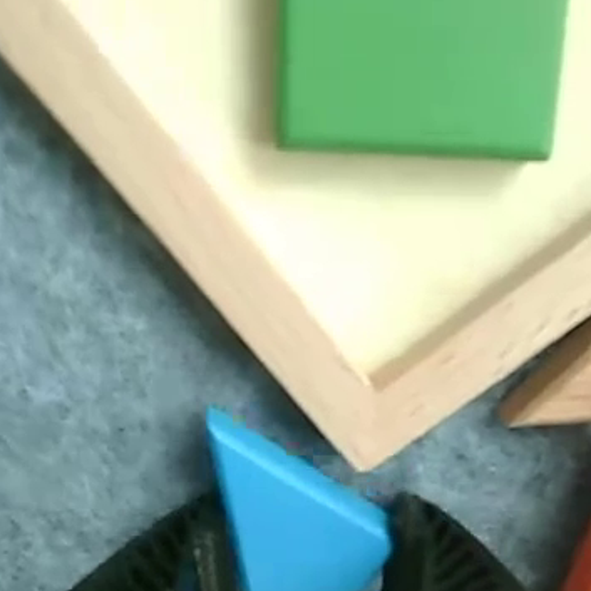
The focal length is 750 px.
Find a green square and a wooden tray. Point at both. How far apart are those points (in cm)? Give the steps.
Green square: pixel (421, 59), depth ≈ 9.3 cm
Wooden tray: pixel (185, 223), depth ≈ 10.1 cm
Offset across the image ≈ 3.6 cm
Depth offset = 10.1 - 9.3 = 0.8 cm
Straight-line distance = √(offset across the image² + depth offset²) = √(3.6² + 0.8²) = 3.7 cm
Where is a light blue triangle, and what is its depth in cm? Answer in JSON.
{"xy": [300, 563], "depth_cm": 10.8}
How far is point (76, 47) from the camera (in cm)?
9.5
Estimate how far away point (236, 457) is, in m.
0.102
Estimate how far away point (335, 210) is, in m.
0.106
